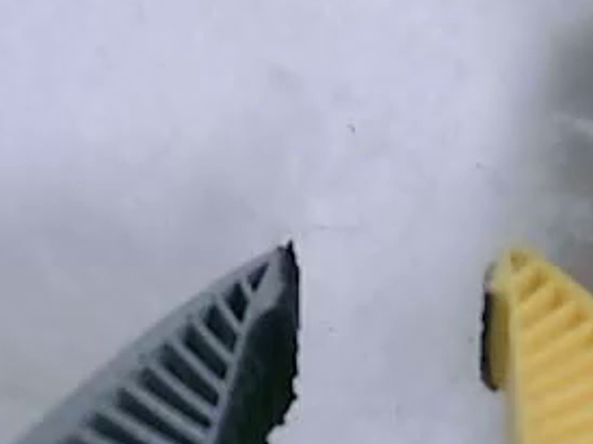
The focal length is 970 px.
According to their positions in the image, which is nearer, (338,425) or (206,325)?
(206,325)

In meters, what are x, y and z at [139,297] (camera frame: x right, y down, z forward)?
(-0.028, 0.014, 0.183)

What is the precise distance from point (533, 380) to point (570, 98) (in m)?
0.09

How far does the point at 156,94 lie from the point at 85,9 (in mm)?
24

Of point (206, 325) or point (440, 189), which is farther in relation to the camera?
point (440, 189)

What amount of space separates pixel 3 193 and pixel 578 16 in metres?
0.12

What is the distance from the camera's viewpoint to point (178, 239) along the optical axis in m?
0.19

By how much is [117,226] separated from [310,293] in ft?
0.12

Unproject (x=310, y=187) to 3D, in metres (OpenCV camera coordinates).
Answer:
(0.003, -0.007, 0.187)

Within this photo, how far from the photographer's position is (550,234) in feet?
0.60

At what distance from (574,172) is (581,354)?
0.07 metres

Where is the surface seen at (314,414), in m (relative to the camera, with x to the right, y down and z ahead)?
(0.003, 0.034, 0.177)

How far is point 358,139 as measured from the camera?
0.622 feet

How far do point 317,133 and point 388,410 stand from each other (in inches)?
2.12

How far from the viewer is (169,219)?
0.613 ft

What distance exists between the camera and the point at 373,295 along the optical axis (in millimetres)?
182

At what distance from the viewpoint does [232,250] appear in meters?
0.18

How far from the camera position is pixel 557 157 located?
0.19 metres

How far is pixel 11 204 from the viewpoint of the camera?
188mm

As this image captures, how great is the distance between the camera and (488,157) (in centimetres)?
18.8
